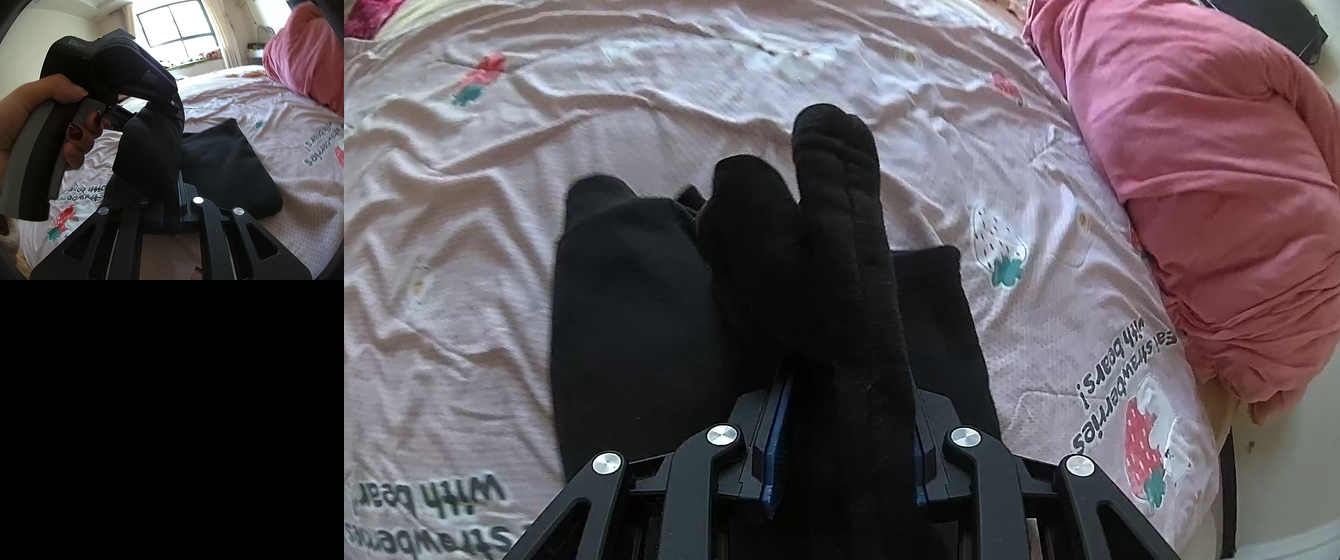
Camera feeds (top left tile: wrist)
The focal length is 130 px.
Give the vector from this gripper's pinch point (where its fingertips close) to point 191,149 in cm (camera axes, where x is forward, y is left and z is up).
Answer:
(12.2, -3.8, 2.1)

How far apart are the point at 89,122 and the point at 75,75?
3.7 cm

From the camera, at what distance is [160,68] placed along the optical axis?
0.10 meters

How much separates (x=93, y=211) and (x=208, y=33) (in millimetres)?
3799

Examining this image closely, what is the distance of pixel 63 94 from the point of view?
0.07m

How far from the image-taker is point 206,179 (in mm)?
177

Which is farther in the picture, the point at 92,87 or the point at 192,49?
the point at 192,49

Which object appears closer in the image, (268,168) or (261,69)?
(268,168)

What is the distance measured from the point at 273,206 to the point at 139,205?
0.14 meters

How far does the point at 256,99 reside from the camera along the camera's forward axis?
1.214 ft

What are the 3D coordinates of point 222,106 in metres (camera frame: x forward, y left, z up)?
(0.399, -0.171, 0.114)

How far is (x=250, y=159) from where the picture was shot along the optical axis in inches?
6.66

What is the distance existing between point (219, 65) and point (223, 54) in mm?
289

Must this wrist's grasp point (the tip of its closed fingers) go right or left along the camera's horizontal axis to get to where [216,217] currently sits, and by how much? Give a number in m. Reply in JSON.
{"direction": "right", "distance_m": 0.024}

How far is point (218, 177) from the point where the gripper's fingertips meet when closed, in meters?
0.08

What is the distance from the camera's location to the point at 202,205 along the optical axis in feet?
0.23

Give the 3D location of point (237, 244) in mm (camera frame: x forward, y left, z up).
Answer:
(44, -33, -51)

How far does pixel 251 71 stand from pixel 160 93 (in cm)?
95.1

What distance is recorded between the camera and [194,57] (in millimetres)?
2481

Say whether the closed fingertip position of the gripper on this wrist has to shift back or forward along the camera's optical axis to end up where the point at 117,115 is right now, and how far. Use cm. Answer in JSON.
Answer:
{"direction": "forward", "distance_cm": 3.2}

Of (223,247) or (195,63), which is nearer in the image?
(223,247)

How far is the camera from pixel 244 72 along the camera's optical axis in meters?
0.86

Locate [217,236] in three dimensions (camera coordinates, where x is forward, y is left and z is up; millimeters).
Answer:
(46, -21, -43)

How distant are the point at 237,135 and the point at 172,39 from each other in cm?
347.4

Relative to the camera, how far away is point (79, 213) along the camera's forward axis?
191 millimetres

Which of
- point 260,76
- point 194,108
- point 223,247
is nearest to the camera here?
point 223,247

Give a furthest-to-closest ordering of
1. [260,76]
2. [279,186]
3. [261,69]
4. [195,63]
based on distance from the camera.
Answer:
1. [195,63]
2. [261,69]
3. [260,76]
4. [279,186]
